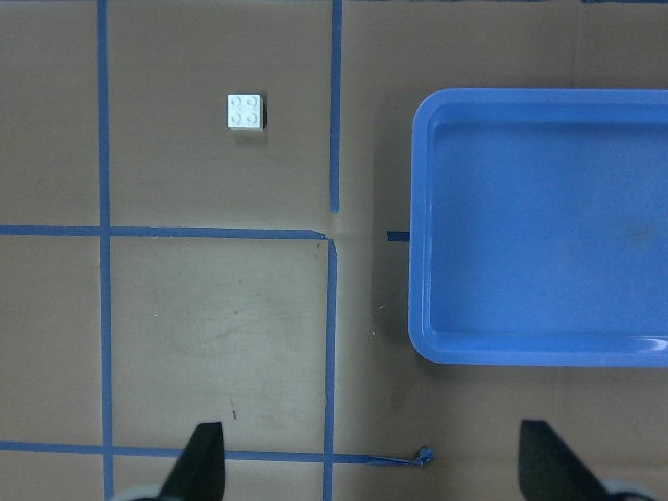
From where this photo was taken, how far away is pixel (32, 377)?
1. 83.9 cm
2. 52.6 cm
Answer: 2
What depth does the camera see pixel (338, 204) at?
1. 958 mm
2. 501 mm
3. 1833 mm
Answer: 2
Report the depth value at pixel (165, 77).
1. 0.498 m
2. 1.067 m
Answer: 1
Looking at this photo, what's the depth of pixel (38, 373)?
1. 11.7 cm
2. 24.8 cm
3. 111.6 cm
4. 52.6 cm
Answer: 4
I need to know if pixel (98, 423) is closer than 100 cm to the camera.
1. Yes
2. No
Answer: 1
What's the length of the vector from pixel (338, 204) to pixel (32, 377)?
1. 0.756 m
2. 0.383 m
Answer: 2
